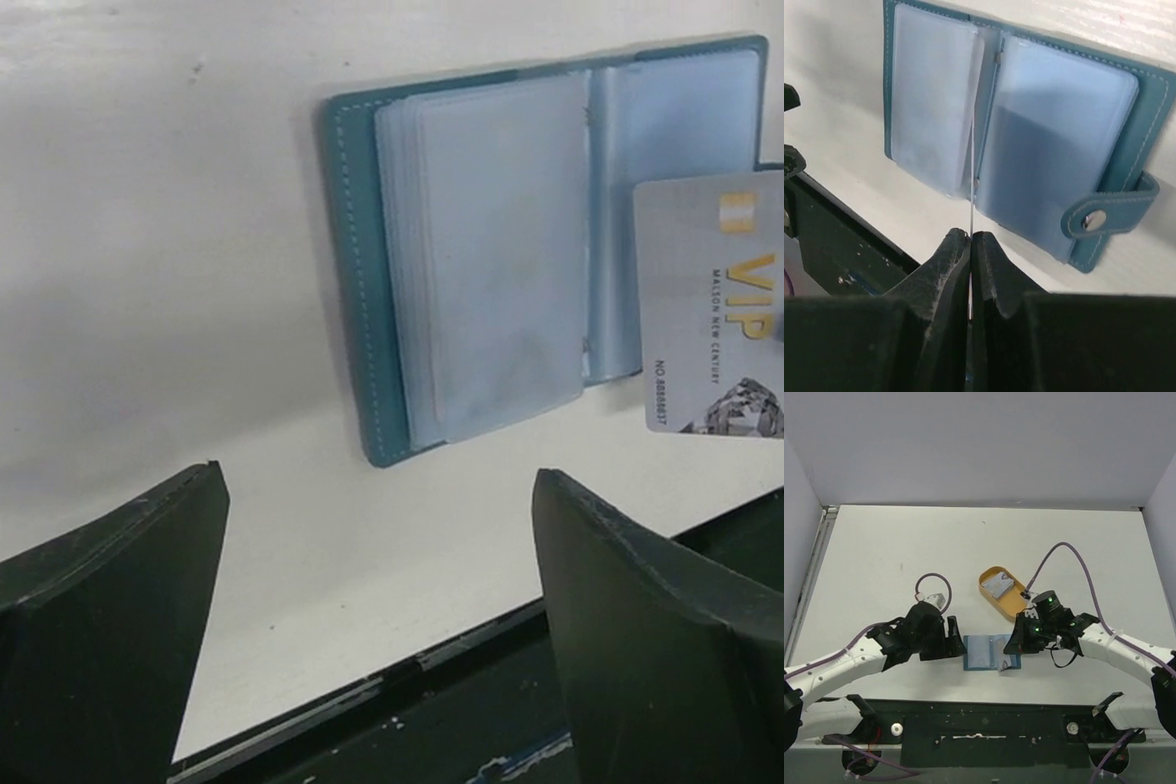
[request] Where along the depth axis is the worktop at x=28, y=197, counting from the camera? A rough figure will do.
[reply] Somewhere near 15 centimeters.
[request] Can you tell me which is farther away, the surface at x=165, y=130 or the surface at x=772, y=98?
[reply] The surface at x=772, y=98 is farther.
[request] Where along the depth axis is the open card holder at x=485, y=243, counting from the camera? A rough figure will do.
[reply] 19 centimeters, roughly.
